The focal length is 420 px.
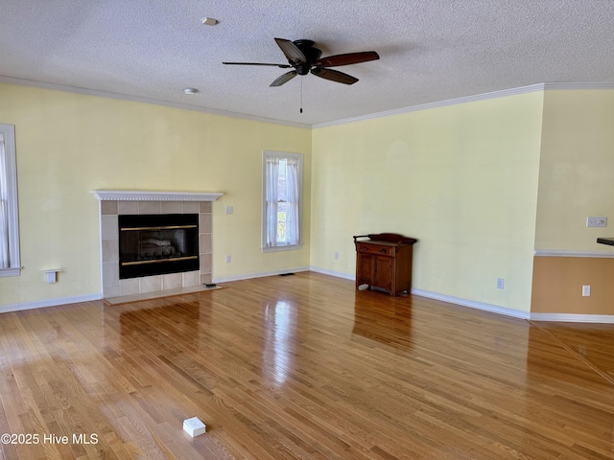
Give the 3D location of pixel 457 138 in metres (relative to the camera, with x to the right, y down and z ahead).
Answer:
(1.94, -1.18, 5.38)

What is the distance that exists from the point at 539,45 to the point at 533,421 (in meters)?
2.87

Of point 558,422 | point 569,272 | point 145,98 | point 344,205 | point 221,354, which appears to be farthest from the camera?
point 344,205

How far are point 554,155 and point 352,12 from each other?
3051mm

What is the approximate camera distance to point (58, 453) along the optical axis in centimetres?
222

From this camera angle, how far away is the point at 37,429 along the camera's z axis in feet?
8.00

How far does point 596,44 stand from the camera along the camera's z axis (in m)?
3.35

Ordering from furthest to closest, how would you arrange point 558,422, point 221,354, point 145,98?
point 145,98
point 221,354
point 558,422

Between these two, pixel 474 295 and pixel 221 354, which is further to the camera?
pixel 474 295

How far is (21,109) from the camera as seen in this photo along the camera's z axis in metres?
4.71

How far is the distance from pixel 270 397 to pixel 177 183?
3.94m

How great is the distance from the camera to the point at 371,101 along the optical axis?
18.1 ft

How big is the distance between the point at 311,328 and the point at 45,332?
2.65 m

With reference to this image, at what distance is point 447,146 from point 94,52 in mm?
4183

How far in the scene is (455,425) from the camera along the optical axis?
254cm

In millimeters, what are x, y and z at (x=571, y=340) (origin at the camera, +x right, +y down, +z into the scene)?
(2586, 1084, 4070)

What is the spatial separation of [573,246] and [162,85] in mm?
5039

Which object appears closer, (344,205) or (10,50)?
(10,50)

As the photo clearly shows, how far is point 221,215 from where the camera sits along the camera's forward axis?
6.45 meters

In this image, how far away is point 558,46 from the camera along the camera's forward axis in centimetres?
342

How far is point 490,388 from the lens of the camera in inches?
119

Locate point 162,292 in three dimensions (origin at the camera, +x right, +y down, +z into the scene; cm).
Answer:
(-200, 87, 577)

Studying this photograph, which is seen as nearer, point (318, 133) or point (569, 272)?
point (569, 272)
